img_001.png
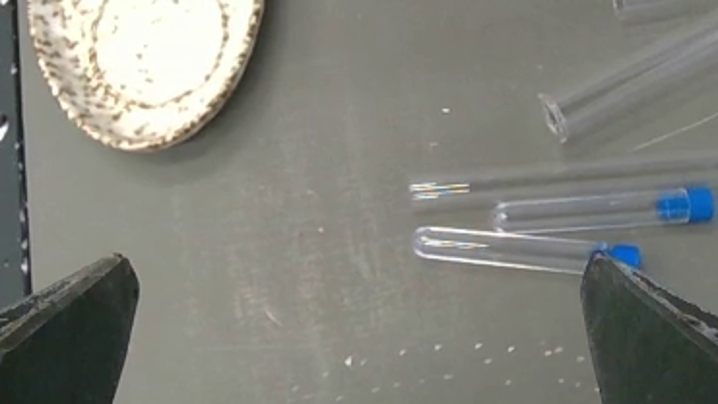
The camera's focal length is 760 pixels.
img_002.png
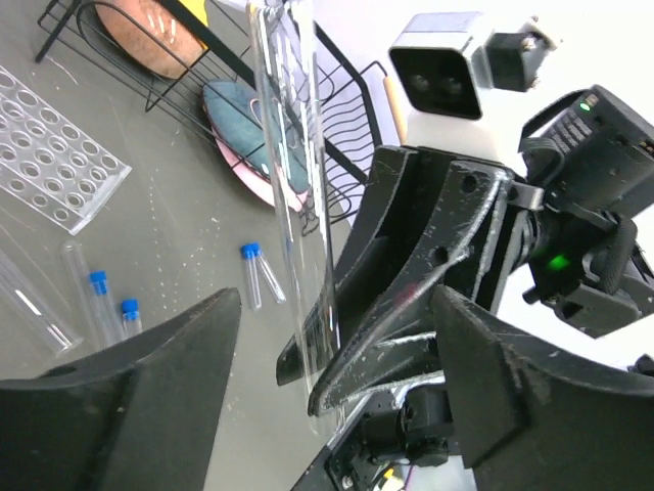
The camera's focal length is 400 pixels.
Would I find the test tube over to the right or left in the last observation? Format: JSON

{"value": "left"}

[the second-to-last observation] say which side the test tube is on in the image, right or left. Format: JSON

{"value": "right"}

